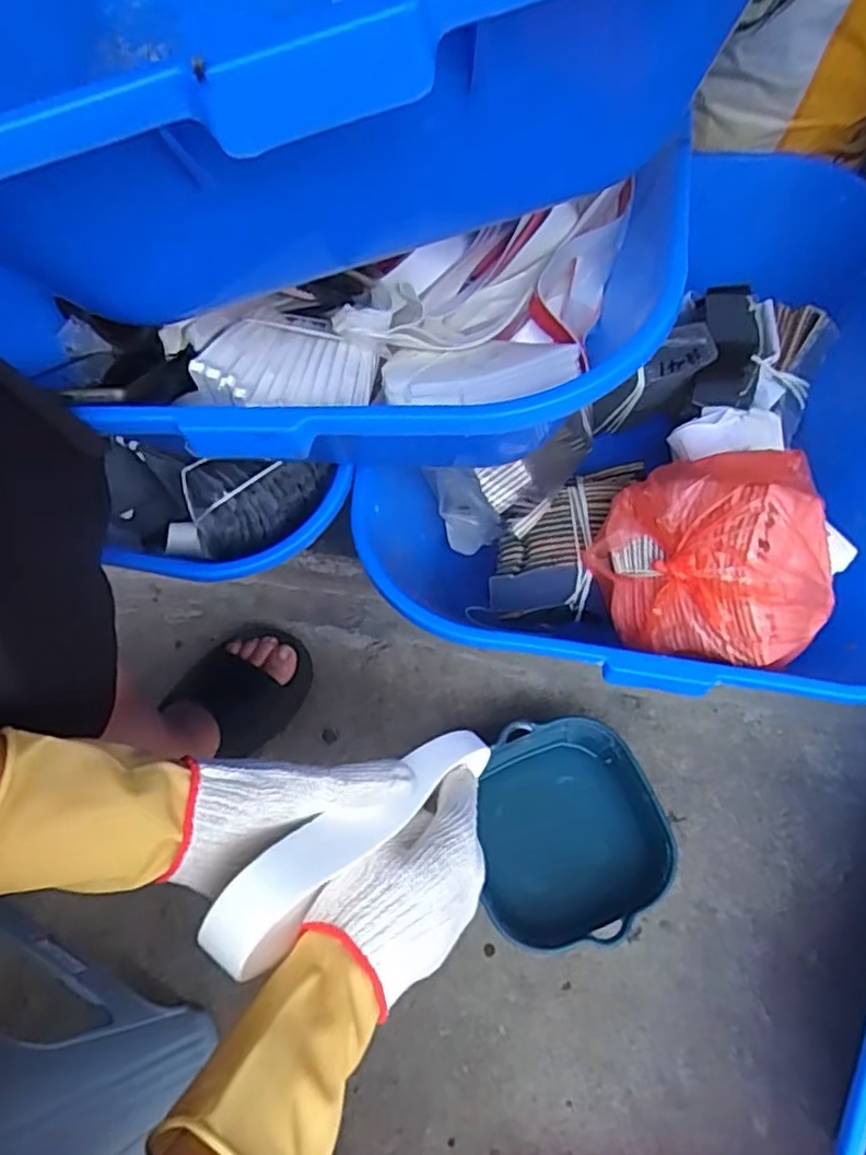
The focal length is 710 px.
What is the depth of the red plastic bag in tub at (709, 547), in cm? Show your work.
Edge pixels: (584, 564), (832, 564)
Physical size ≈ 20.6 cm
Size in the image = 832 - 584 = 248 px
Distance = focal length × physical size / size in the image = 710 × 20.6 / 248 = 59.0 cm
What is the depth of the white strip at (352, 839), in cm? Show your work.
Edge pixels: (215, 963), (468, 731)
Physical size ≈ 22.1 cm
Size in the image = √((468 - 215)² + (963 - 731)²) = 343 px
Distance = focal length × physical size / size in the image = 710 × 22.1 / 343 = 45.7 cm
